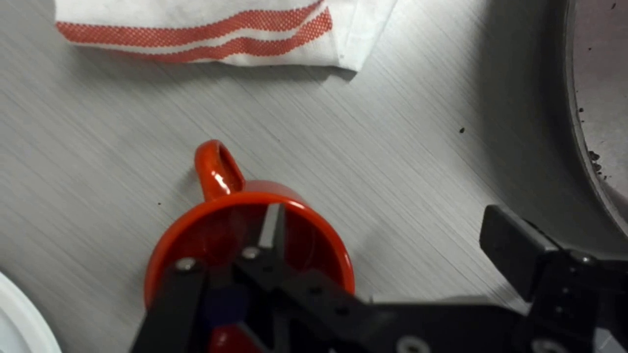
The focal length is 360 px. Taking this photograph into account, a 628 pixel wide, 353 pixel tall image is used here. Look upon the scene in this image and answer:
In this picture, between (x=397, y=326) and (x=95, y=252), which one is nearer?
(x=397, y=326)

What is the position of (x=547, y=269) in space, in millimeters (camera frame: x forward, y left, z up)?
(107, -69, -28)

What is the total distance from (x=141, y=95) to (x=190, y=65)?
1.43 inches

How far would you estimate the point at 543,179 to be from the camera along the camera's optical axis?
0.249m

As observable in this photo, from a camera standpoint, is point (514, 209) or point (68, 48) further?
point (514, 209)

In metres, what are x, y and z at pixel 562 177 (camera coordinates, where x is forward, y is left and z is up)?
(0.250, -0.173, 0.000)

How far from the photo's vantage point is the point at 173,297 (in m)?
0.093

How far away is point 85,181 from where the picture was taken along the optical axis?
22.7cm

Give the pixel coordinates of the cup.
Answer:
(216, 233)

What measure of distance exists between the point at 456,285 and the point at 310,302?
0.653 ft

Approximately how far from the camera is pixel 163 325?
0.084m

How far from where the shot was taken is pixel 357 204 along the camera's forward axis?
0.792ft

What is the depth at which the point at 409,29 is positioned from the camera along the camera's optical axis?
232 mm

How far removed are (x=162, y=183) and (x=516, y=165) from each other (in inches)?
9.31

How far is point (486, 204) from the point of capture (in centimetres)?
24.8

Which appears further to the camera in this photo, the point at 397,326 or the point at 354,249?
the point at 354,249

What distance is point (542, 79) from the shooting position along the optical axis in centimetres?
24.1

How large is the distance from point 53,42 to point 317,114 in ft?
0.545
